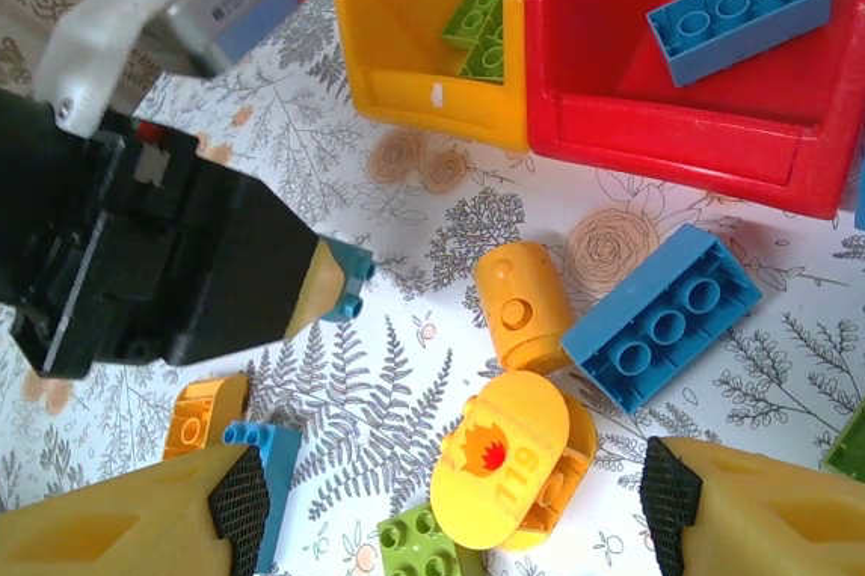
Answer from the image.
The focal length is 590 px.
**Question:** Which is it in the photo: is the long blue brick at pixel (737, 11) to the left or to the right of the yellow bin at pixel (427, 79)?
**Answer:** right

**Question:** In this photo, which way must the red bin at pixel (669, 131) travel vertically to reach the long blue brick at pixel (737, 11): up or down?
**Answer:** up

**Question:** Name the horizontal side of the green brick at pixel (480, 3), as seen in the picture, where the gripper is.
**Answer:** left

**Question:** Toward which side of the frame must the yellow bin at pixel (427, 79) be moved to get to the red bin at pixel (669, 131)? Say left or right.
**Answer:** right

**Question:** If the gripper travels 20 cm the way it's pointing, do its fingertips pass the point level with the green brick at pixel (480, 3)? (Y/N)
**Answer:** N

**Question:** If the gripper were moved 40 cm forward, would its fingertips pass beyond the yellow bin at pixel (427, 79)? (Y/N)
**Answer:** Y

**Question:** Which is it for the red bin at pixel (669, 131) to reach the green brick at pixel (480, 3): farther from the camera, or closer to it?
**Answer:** farther

